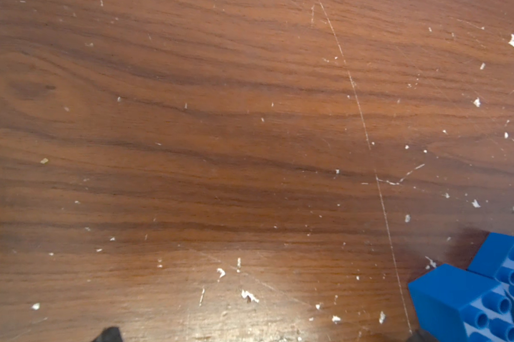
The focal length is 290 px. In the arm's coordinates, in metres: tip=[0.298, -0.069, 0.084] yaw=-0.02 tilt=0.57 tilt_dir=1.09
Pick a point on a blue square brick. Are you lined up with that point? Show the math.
Blue square brick: pixel (462, 303)
Going straight down, the gripper lands at: (229, 264)
Gap right in the image ~ 0.120 m
Gap up in the image ~ -0.020 m
Image right, in the arm's axes = (cos(yaw), sin(yaw)) = (cos(-0.02), sin(-0.02)) = (1.000, -0.020)
Image up, in the arm's axes = (-sin(yaw), cos(yaw)) = (0.020, 1.000)
Move = gap right * image right + gap up * image up = 0.120 * (1.000, -0.020) + (-0.020) * (0.020, 1.000) = (0.120, -0.022) m
Goal = tip + move = (0.298, -0.069) + (0.120, -0.022) = (0.418, -0.091) m
Length of the move = sqrt(0.120**2 + (-0.022)**2) = 0.122 m
Lined up (within 0.02 m)? 0.122 >= 0.02, so no
